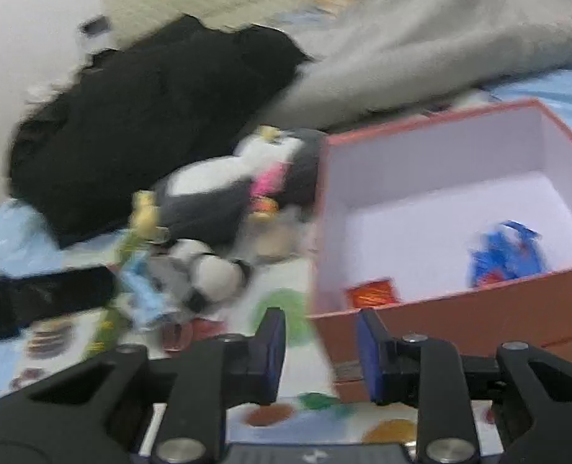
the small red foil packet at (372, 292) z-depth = 20 inches.
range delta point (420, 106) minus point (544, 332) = 22 inches.
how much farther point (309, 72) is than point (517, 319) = 21 inches.
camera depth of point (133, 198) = 32 inches.
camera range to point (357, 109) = 33 inches.
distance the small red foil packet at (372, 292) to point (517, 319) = 7 inches.
